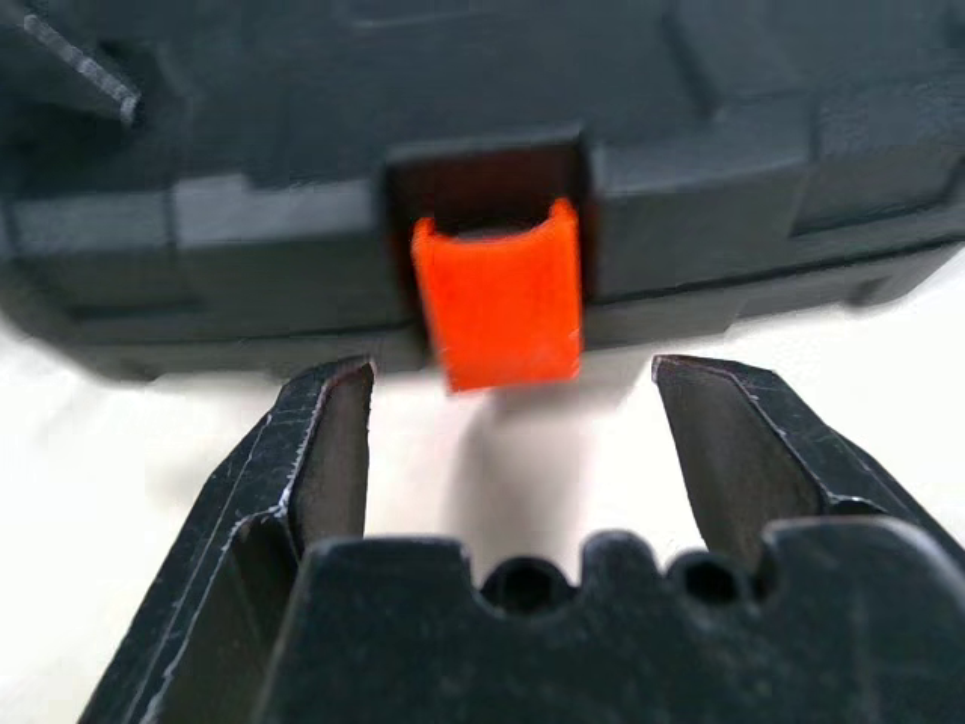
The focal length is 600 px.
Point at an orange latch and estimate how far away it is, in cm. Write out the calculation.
Location: (501, 294)
Endpoints: (426, 309), (580, 287)
Apparent size = √((580 - 426)² + (309 - 287)²) = 156 px
Real size ≈ 2.7 cm
Distance = focal length · real size / apparent size = 600 · 2.7 / 156 = 10.4 cm
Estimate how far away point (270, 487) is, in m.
0.06
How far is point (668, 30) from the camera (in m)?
0.11
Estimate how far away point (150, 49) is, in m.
0.13
